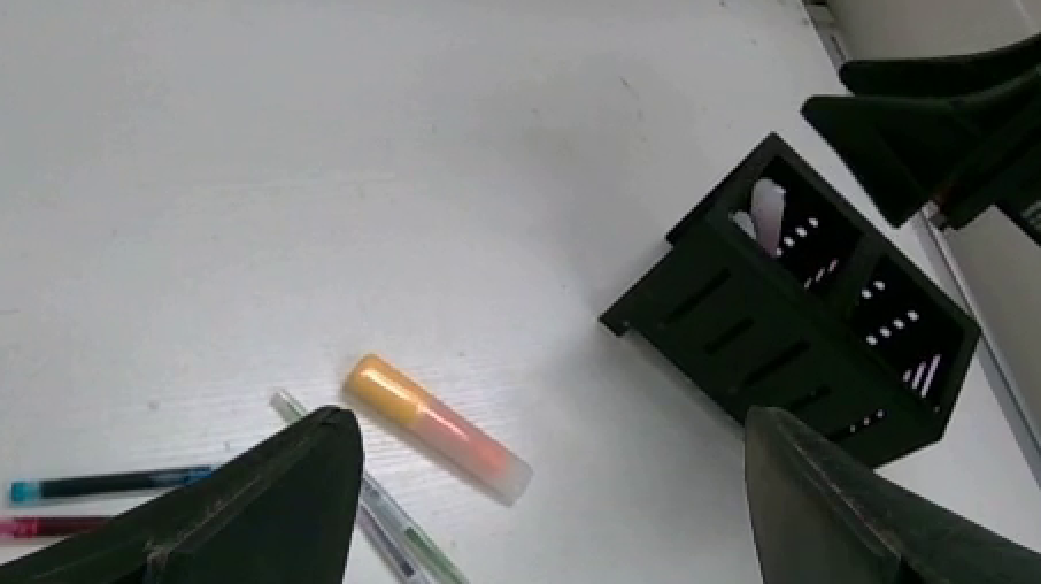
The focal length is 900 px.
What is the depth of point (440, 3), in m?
0.661
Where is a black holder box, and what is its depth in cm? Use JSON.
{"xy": [826, 329], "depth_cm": 50.6}
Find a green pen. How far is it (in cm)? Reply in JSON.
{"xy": [382, 506], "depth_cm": 47.5}
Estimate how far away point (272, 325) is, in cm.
49.6
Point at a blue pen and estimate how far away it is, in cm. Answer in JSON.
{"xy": [143, 479], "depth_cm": 42.9}
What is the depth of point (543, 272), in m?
0.597
